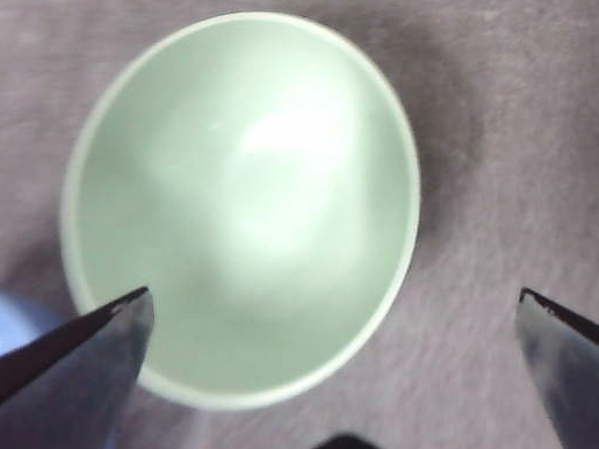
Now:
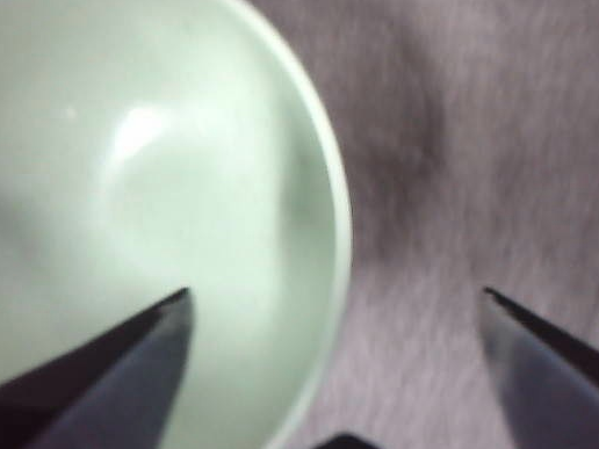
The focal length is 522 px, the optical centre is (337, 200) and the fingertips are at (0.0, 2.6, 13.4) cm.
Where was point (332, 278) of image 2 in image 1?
[402, 247]
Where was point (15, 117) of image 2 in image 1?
[173, 124]
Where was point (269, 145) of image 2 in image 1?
[359, 149]
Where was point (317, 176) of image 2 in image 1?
[397, 171]
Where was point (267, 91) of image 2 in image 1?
[363, 110]
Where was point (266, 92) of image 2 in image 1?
[362, 110]
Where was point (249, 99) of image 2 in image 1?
[346, 115]
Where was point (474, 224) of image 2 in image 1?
[504, 208]
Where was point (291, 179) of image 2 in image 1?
[377, 172]
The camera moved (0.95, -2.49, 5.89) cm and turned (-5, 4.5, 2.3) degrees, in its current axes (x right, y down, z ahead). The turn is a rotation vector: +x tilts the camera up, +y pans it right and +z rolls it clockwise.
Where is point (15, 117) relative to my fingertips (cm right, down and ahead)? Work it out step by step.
In image 1: (173, 124)
Lens distortion: small
Corrected for the turn = (173, 124) rotated by (5, -4.5, -2.3) degrees = (120, 82)
Parallax in x = 120 − 15 = 105 px
Pixels from centre = 120 − 337 = -217 px
Depth = (focal length × move right − pixels from centre × move ahead) ÷ parallax = (522 × 0.95 − (-217) × 5.89) ÷ 105 = (495.9 − (-1278.13)) ÷ 105 = 1774.03 ÷ 105 = 16.9 cm
Right of the camera = (x − centre x) × depth ÷ focal length = (15 − 337) × 16.9 ÷ 522 = -10.4 cm
Down from the camera = (y − centre y) × depth ÷ focal length = (117 − 200) × 16.9 ÷ 522 = -2.7 cm
Offset = (right, down, depth) − fingertips = (-10.4, -2.7, 16.9) − (0.0, 2.6, 13.4) = (-10.4, -5.3, 3.5) cm
If I closed now, would that point be between the fingertips? no
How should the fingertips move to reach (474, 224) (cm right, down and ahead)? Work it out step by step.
In image 1: (504, 208)
Lens distortion: small
Corrected for the turn = (504, 208) rotated by (5, -4.5, -2.3) degrees = (460, 157)
Parallax in y = 157 − 224 = -67 px
Pixels from centre = 157 − 200 = -43 px
Depth = (focal length × move down − pixels from centre × move ahead) ÷ parallax = (522 × (-2.49) − (-43) × 5.89) ÷ (-67) = (-1299.78 − (-253.27)) ÷ (-67) = -1046.51 ÷ (-67) = 15.6 cm
Right of the camera = (x − centre x) × depth ÷ focal length = (474 − 337) × 15.6 ÷ 522 = 4.1 cm
Down from the camera = (y − centre y) × depth ÷ focal length = (224 − 200) × 15.6 ÷ 522 = 0.7 cm
Offset = (right, down, depth) − fingertips = (4.1, 0.7, 15.6) − (0.0, 2.6, 13.4) = (4.1, -1.9, 2.2) cm
If I closed now, would that point be between the fingertips? no
